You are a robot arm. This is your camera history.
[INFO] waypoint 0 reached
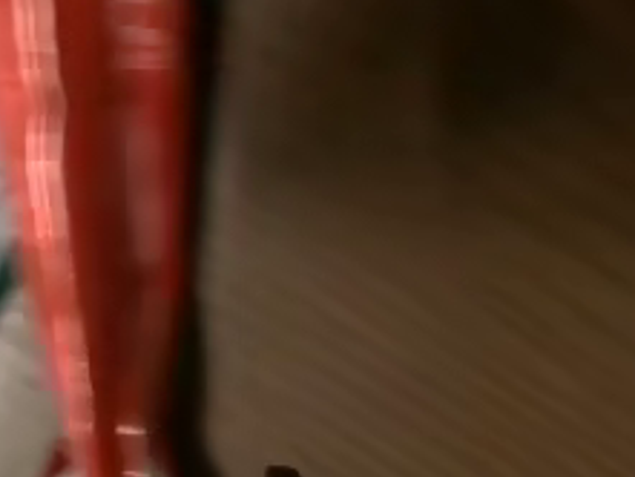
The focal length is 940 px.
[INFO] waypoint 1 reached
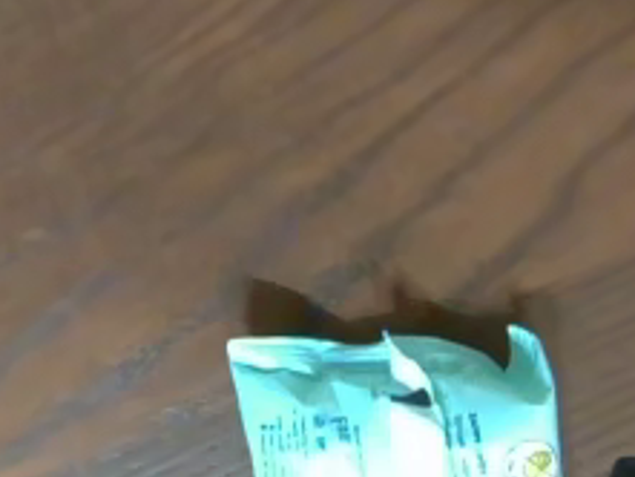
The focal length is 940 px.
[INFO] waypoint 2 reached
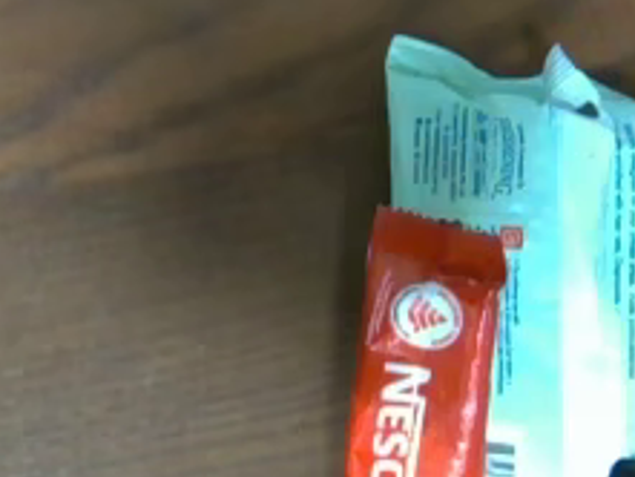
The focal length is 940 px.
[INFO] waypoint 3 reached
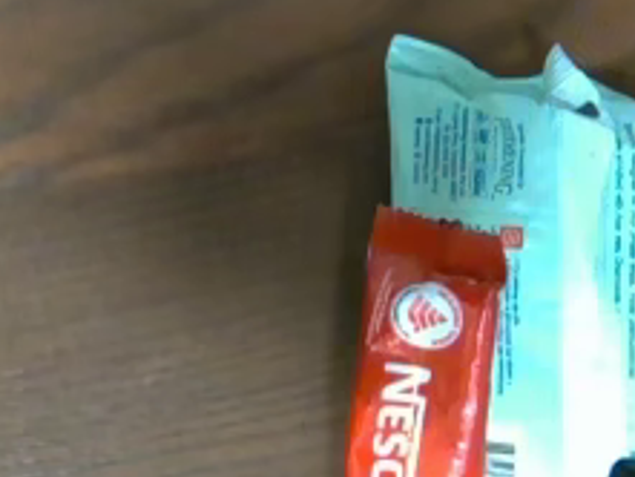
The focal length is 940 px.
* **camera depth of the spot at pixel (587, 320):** 22.5 cm.
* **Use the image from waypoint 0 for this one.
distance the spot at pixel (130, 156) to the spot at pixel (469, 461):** 7.4 cm.
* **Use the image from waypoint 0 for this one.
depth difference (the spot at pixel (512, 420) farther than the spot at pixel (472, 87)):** 2.4 cm.
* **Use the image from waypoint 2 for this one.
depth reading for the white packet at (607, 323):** 22.5 cm.
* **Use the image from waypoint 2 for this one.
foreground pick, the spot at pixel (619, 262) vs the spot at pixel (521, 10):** The spot at pixel (619, 262).
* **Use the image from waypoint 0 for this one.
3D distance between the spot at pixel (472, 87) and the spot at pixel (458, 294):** 3.0 cm.
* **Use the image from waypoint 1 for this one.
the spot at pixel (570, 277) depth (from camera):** 25.4 cm.
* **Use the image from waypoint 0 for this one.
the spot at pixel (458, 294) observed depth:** 13.9 cm.
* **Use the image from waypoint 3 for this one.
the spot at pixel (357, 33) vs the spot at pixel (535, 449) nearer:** The spot at pixel (535, 449).
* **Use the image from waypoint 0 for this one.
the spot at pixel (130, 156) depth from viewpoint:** 11.5 cm.
